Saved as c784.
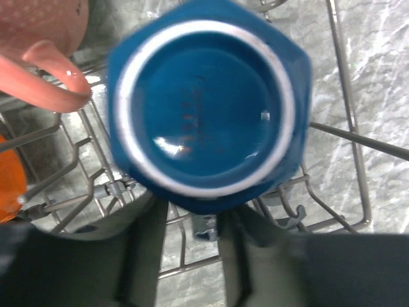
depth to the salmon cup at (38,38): 12.6 cm
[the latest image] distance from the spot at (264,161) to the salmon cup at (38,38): 12.8 cm
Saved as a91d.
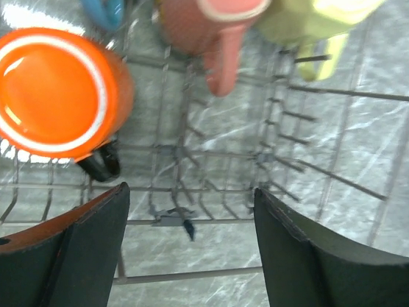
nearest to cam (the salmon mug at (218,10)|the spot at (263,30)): the salmon mug at (218,10)
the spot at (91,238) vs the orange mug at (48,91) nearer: the spot at (91,238)
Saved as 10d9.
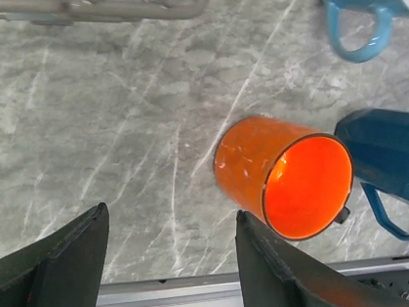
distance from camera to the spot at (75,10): 12.0 cm
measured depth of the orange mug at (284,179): 36.3 cm
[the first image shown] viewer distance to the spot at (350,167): 25.0 cm
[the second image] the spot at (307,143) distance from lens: 40.7 cm
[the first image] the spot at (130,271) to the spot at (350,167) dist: 24.6 cm
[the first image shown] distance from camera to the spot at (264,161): 9.6 cm
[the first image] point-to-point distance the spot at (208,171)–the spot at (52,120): 18.8 cm
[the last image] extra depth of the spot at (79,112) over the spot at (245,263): 15.4 cm
